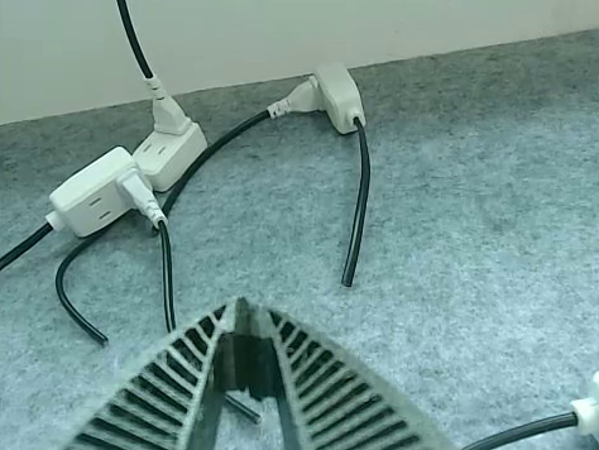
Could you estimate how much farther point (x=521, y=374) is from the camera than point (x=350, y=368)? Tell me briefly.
Around 0.119 m, I think.
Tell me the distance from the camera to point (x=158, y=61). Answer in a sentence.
The camera is 0.427 m from point (x=158, y=61).
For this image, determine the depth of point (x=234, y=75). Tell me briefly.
0.439 m, roughly.
